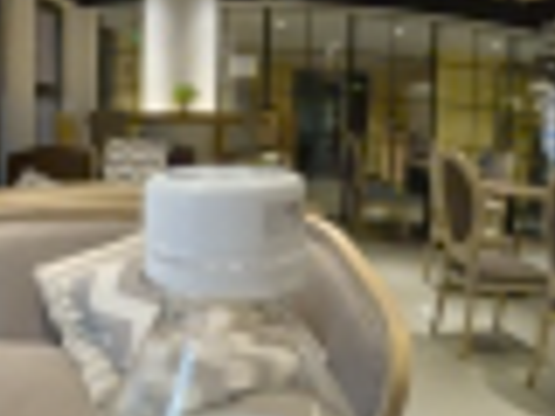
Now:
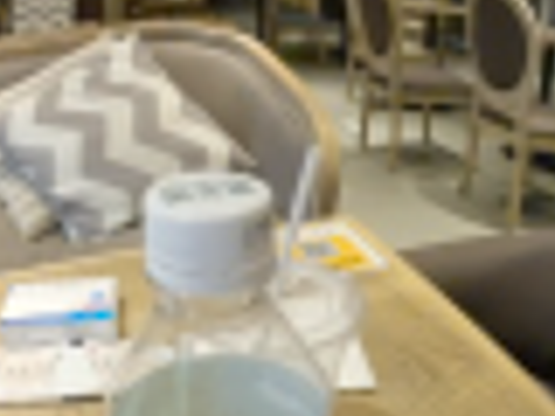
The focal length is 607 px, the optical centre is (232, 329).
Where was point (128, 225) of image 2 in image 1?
hidden
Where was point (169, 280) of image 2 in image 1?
moved
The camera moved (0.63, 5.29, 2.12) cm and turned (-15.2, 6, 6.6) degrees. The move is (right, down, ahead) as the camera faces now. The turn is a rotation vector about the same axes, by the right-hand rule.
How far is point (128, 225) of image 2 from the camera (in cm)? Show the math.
Same point in image 1: hidden, so can't triangulate
Estimated depth: about 112.8 cm
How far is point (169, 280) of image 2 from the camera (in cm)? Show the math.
Same point in image 1: it moved, so can't triangulate
Estimated depth: about 13.1 cm
